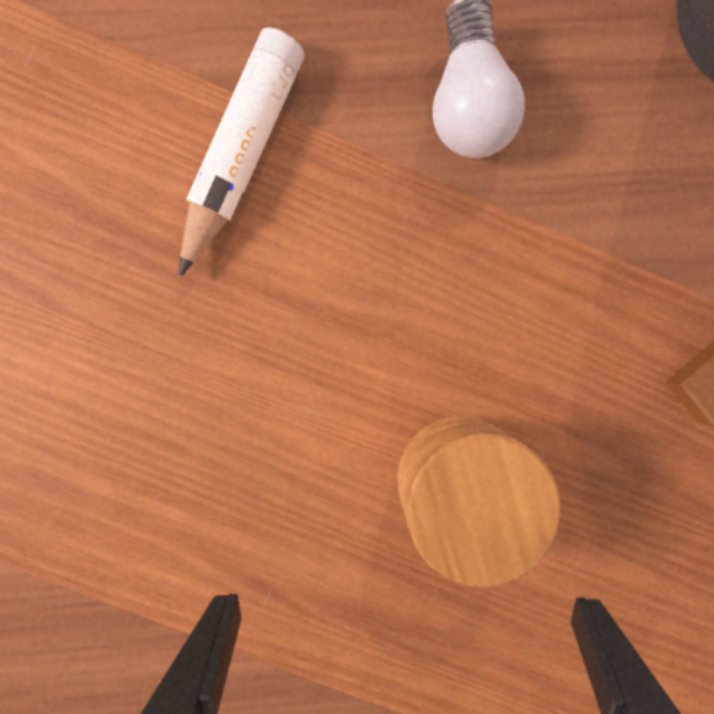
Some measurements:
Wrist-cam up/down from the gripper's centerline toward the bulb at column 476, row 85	up
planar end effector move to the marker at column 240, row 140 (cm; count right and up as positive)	(-5.7, 8.0)
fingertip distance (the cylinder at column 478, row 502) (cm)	6.7
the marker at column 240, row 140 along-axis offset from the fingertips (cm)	13.3
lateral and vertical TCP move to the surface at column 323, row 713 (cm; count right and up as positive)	(-2.9, -13.1)
